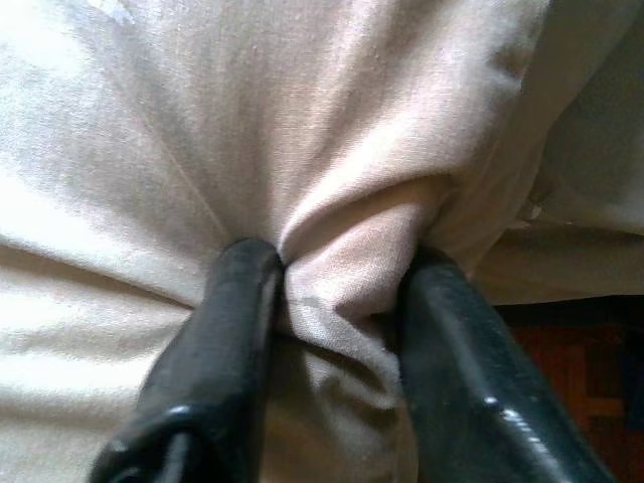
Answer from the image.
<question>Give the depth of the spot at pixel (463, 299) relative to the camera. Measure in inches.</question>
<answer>Around 2.7 inches.</answer>
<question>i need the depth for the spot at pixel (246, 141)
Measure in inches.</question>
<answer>Around 3.2 inches.</answer>
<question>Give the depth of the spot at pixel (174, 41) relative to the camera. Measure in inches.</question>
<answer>Around 2.9 inches.</answer>
